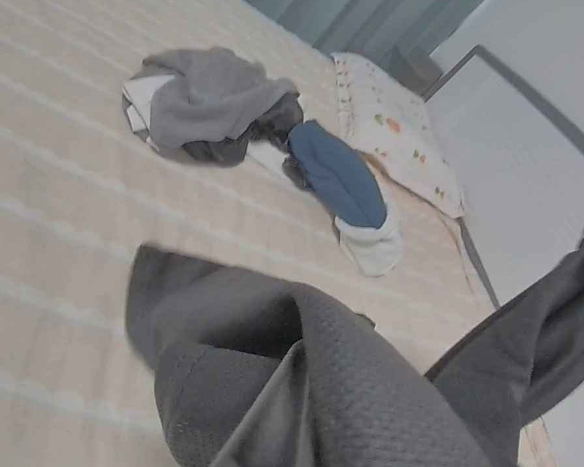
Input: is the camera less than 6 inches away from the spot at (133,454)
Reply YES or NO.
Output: NO.
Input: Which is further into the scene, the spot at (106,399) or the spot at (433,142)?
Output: The spot at (433,142).
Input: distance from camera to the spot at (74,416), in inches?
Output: 9.5 inches.
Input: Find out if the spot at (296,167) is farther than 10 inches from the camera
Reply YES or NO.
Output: YES.
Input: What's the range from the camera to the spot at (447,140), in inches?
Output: 43.8 inches.
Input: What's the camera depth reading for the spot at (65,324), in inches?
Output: 10.8 inches.
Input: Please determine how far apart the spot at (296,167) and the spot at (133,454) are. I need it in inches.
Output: 18.8 inches.
